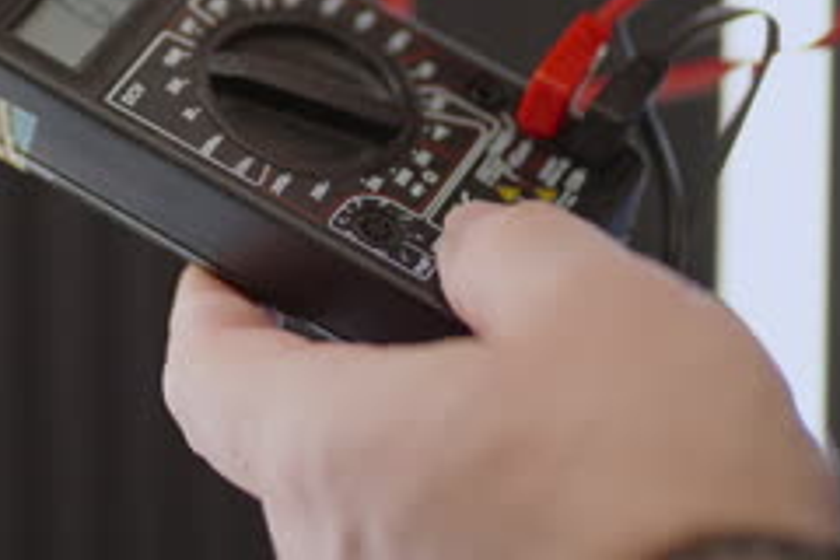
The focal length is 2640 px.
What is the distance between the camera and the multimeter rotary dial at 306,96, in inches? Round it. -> 19 inches.
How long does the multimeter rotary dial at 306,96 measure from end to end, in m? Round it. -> 0.04 meters.
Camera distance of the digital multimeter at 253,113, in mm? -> 491 millimeters.
